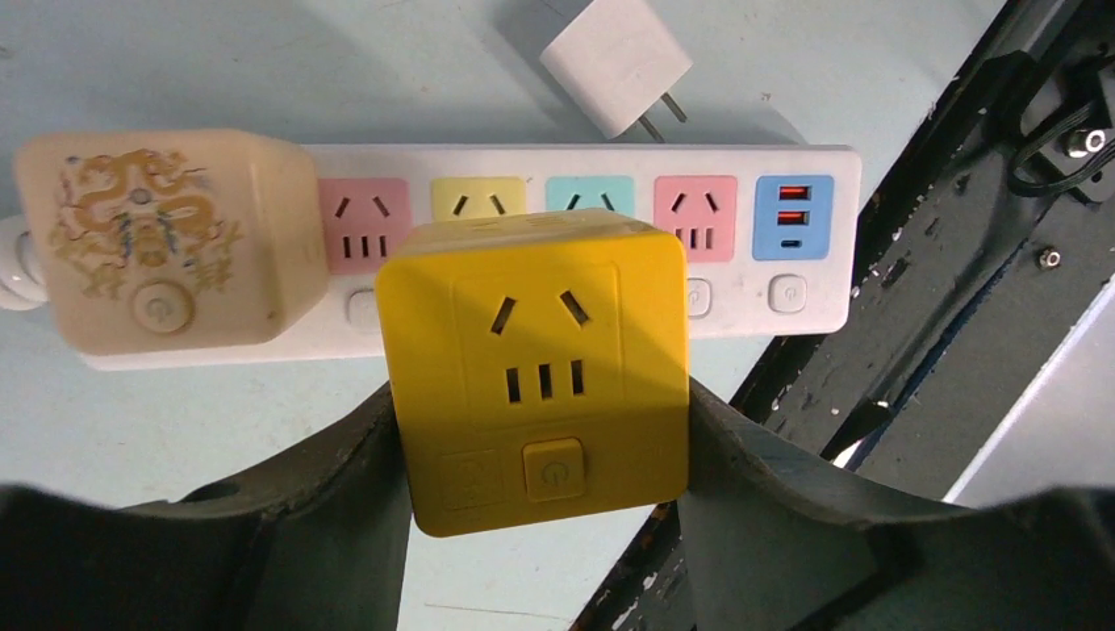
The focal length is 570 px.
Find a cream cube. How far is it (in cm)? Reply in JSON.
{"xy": [165, 237], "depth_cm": 14.1}
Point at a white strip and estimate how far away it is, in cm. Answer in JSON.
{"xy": [789, 309], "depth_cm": 23.5}
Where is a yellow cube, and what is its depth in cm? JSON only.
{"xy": [531, 363], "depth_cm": 10.9}
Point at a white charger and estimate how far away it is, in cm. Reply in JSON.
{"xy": [614, 62], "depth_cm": 20.8}
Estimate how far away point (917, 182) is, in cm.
26.6
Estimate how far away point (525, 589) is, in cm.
28.3
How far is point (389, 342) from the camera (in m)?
0.105
